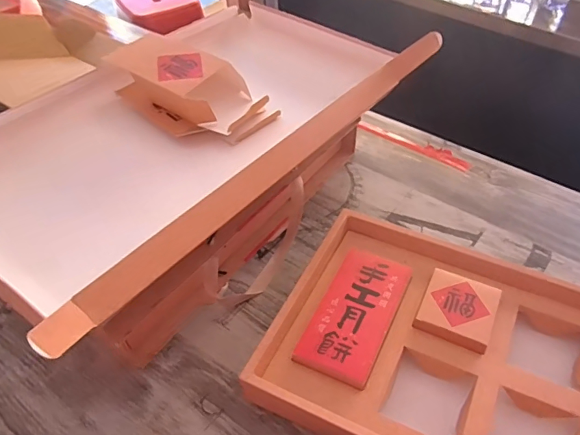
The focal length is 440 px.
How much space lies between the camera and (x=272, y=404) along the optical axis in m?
0.485

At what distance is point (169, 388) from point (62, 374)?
132mm

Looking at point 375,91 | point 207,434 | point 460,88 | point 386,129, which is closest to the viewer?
point 207,434

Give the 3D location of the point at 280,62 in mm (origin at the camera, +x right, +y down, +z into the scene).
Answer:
(-12, -228, 708)

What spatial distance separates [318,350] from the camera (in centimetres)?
46.9

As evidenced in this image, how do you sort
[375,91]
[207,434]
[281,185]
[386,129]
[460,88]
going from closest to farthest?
[207,434] < [375,91] < [281,185] < [386,129] < [460,88]

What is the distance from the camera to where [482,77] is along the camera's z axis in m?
1.289

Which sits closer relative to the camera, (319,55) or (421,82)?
(319,55)

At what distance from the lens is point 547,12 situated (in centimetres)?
98.2

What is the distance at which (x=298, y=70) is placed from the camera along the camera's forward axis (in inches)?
27.09

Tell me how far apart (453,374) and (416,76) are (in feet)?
3.695

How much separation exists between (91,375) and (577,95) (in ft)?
3.731

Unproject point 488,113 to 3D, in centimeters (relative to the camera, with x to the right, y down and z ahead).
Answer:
(58.1, -29.7, 130.4)

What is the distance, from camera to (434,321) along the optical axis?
1.614 feet

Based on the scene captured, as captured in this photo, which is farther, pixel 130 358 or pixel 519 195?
pixel 519 195

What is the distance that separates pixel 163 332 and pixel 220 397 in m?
0.112

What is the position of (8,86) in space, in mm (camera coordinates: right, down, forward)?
(-492, -223, 860)

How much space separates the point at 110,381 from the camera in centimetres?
52.7

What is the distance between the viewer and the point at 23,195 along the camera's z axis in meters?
0.536

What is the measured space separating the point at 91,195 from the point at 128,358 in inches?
7.78

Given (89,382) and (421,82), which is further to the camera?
(421,82)

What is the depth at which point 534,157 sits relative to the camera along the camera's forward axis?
1.240 meters

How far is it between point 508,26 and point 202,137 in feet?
2.443
